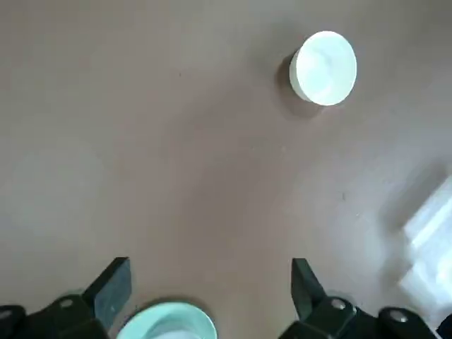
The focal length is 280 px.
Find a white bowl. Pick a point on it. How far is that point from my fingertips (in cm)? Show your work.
Where the fingertips would meet: pixel (212, 262), depth ~ 15.6 cm
White bowl: pixel (322, 72), depth ~ 49.9 cm
Ahead = object depth - fingertip depth = 49.9 - 15.6 = 34.3 cm
Right of the fingertips ~ 18.2 cm
Down from the fingertips ~ -23.6 cm
Straight-line distance = sqrt(ahead**2 + right**2 + down**2) = sqrt(34.3**2 + 18.2**2 + (-23.6)**2) = 45.4 cm
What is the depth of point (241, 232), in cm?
51.2
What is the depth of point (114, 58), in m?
0.406
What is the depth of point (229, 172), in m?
0.486
